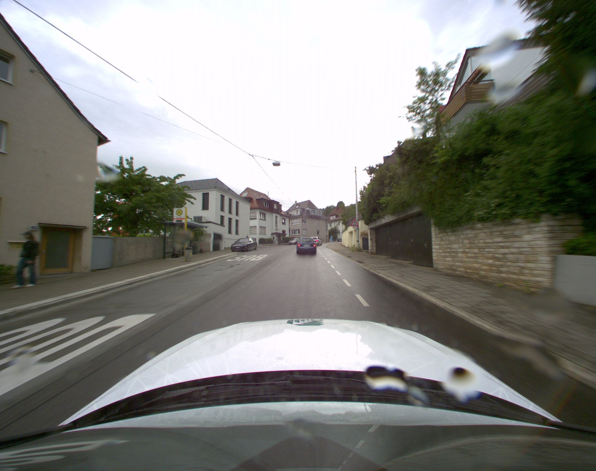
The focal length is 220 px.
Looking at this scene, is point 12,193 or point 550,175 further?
point 12,193

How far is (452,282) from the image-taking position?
20.9ft

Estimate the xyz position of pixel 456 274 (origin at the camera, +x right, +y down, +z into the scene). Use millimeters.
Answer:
(5277, 1382, 7650)

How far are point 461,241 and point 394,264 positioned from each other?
3824 mm

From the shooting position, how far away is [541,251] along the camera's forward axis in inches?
197

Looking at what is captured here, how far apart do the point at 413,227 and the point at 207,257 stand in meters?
13.1

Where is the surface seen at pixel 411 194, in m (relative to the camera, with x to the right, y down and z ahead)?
(4.69, -1.66, 9.52)

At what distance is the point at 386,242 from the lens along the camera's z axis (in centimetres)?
1599

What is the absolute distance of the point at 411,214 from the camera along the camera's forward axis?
38.1ft

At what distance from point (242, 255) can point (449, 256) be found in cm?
1481

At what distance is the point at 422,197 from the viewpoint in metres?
8.82

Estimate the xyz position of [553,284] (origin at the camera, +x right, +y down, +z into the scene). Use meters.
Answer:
(5.43, 1.06, 4.82)

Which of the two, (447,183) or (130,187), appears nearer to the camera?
(447,183)

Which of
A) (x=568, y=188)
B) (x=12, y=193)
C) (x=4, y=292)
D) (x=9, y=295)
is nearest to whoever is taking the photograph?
(x=568, y=188)

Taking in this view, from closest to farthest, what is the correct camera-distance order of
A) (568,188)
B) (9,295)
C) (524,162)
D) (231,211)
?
(568,188) < (524,162) < (9,295) < (231,211)

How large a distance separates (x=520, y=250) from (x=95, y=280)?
13138 mm

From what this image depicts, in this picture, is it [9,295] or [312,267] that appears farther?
[312,267]

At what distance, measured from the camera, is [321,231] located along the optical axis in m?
69.6

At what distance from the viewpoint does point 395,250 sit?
563 inches

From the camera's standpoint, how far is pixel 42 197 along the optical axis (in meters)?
9.61

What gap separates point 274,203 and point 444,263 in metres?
46.4

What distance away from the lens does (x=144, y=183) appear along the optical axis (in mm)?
17679

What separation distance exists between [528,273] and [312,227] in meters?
61.4
